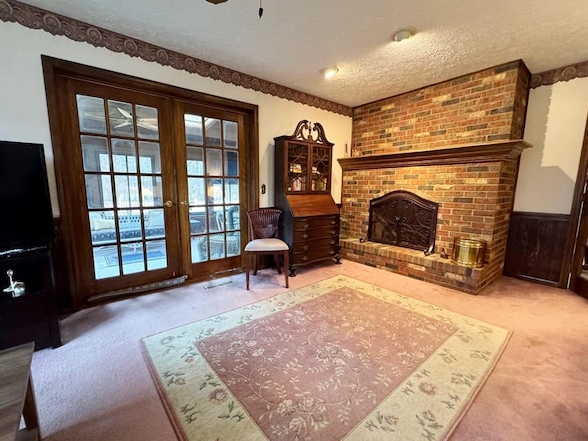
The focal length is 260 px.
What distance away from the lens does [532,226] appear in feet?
10.4

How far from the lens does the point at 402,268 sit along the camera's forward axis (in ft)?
11.2

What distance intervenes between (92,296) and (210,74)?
2.55 m

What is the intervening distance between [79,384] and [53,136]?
6.20 ft

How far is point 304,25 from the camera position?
2158 mm

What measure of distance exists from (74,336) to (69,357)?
0.29m

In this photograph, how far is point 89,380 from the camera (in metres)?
1.51

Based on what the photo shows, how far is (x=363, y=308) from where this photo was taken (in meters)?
2.45

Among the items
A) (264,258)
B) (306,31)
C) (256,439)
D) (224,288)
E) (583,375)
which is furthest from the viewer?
(264,258)

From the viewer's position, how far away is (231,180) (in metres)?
3.30

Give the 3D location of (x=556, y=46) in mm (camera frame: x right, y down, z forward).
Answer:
(2402, -1593, 2490)

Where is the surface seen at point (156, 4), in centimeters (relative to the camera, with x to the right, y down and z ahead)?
(-100, -156, 191)

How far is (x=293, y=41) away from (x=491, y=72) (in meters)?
2.21

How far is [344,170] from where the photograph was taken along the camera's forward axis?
172 inches

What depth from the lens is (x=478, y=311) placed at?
2439 mm

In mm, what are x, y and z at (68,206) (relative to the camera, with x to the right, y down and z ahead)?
(-1950, -119, 2230)

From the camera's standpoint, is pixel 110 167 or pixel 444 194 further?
pixel 444 194

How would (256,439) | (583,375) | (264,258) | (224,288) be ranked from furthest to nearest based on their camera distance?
(264,258) > (224,288) > (583,375) > (256,439)

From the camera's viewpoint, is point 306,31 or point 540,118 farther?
point 540,118

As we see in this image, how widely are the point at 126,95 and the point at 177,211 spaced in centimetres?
120

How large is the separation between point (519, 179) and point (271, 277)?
3.24 meters

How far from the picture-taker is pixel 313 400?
4.58 ft

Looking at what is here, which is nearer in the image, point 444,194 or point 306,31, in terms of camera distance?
point 306,31
